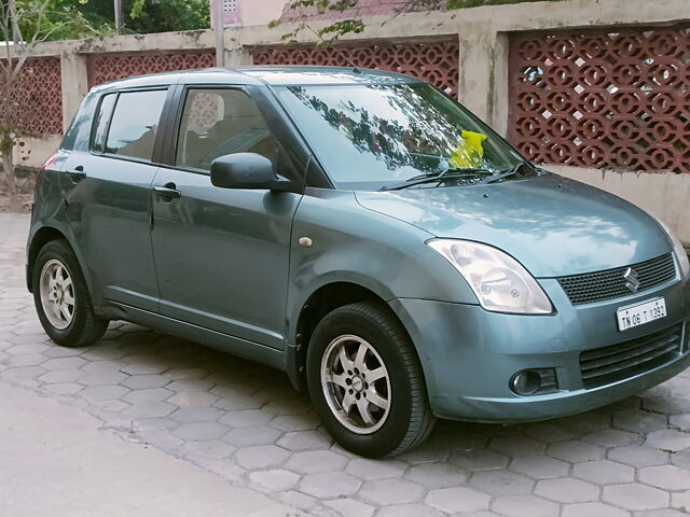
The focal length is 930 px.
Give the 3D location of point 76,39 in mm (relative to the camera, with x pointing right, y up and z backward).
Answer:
(-3844, 3135, -13250)

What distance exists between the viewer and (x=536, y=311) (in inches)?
147

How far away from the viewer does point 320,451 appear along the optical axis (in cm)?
425

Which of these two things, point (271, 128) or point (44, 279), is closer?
point (271, 128)

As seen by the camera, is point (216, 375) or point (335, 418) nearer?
point (335, 418)

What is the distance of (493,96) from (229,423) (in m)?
4.71

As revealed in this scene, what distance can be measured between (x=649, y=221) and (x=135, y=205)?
275 centimetres

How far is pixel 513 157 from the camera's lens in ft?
16.9

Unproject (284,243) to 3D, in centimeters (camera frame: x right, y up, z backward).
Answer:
(-29, 7, -438)

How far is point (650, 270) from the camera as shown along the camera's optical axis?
4160 mm

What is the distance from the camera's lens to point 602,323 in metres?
3.82

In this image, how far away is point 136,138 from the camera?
5457 mm

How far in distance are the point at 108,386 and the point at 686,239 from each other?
183 inches

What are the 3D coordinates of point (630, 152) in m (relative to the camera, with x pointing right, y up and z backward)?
(2.33, 0.87, -7.59)

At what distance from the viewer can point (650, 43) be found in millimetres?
7406

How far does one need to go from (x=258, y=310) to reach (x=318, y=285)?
0.48m

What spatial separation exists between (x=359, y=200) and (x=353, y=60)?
18.5ft

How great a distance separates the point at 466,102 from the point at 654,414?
4.49 meters

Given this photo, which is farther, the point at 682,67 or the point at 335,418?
the point at 682,67

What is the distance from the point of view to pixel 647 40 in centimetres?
741

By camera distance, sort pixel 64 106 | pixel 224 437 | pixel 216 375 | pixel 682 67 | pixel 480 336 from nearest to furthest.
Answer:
pixel 480 336, pixel 224 437, pixel 216 375, pixel 682 67, pixel 64 106

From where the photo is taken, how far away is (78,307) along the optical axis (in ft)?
19.0

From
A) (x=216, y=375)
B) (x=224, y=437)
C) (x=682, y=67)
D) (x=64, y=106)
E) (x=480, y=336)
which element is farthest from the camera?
(x=64, y=106)
